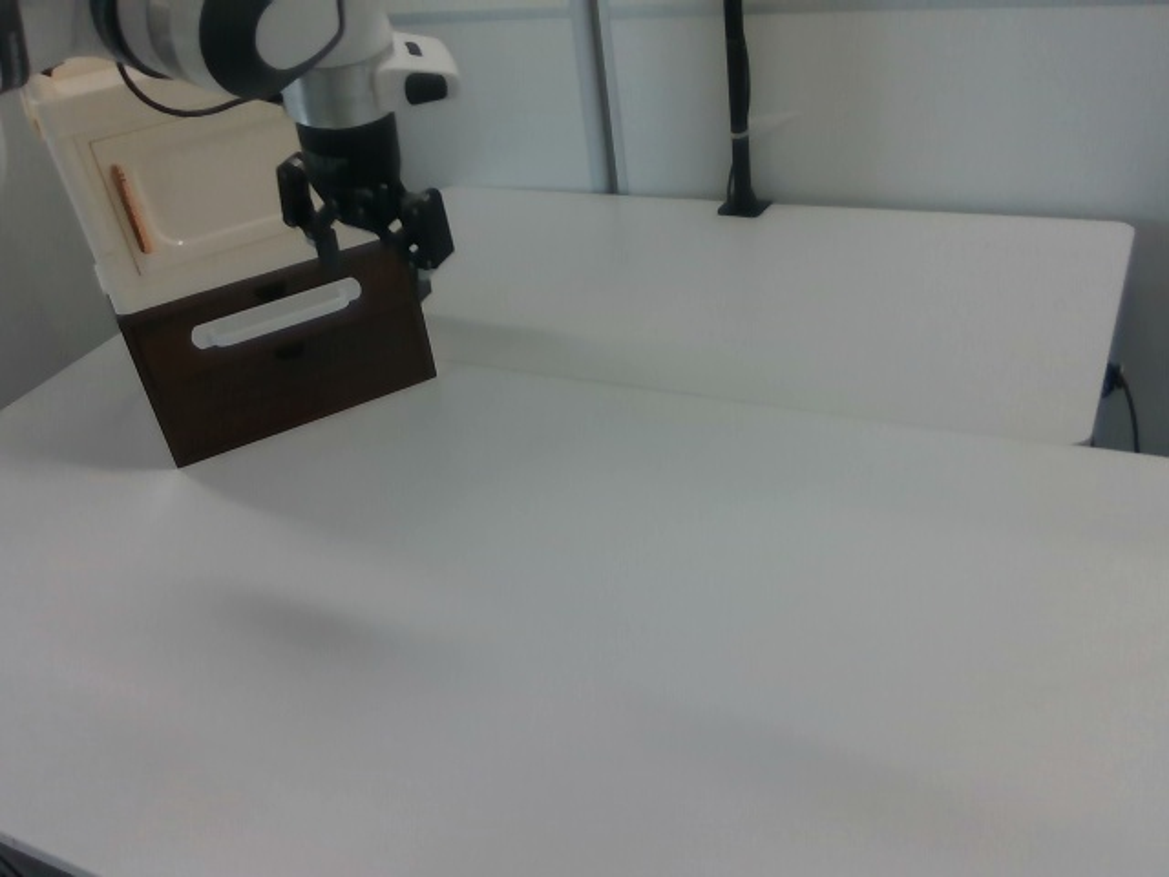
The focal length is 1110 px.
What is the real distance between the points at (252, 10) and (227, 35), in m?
0.02
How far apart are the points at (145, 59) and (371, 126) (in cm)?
17.0
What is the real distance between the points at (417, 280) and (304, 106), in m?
0.17
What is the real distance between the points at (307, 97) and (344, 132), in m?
0.04
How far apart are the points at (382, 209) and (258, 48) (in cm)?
20.8
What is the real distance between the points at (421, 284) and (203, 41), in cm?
29.1
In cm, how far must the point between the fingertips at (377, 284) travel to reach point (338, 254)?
4.6
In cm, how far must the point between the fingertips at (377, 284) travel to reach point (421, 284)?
5.5
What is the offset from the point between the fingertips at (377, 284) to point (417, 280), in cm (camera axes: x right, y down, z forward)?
4.0, 0.2, -3.8
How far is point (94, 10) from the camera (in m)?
0.71
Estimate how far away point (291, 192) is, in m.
0.91
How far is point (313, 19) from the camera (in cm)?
70.7
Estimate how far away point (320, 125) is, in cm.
80.6
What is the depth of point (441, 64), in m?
0.82
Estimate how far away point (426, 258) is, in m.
0.89
